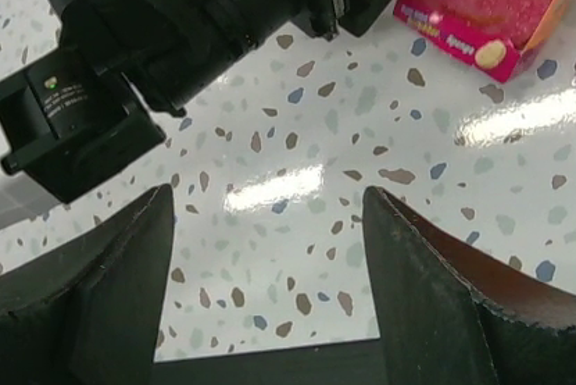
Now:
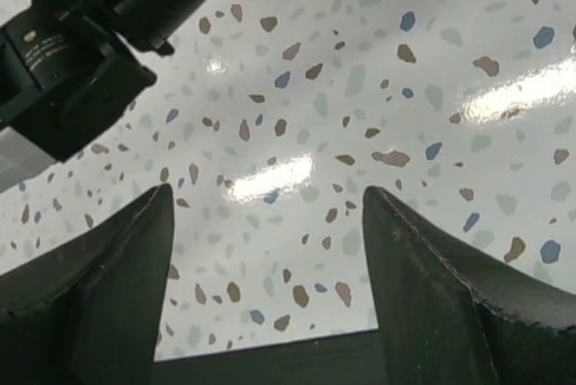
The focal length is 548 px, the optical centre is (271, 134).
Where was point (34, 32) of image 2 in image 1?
moved
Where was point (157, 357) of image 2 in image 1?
[158, 358]
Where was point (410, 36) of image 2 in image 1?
[420, 61]
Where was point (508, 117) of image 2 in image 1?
[510, 142]
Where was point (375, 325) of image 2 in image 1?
[375, 333]
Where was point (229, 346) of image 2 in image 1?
[231, 350]
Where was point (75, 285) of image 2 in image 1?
on the gripper
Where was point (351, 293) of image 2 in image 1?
[353, 303]
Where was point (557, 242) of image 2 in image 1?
[552, 263]
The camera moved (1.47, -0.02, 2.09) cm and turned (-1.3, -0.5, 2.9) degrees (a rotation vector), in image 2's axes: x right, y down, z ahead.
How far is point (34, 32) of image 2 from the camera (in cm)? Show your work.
Same point in image 1: it moved, so can't triangulate
Depth ≈ 29.8 cm
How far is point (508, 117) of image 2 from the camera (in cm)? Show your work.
Same point in image 1: (510, 142)
Lens distortion: small
Corrected for the turn = (510, 142) rotated by (1.3, 0.5, -2.9) degrees = (516, 117)
Parallax in x = 516 − 508 = 8 px, too small to triangulate
Depth ≈ 38.3 cm
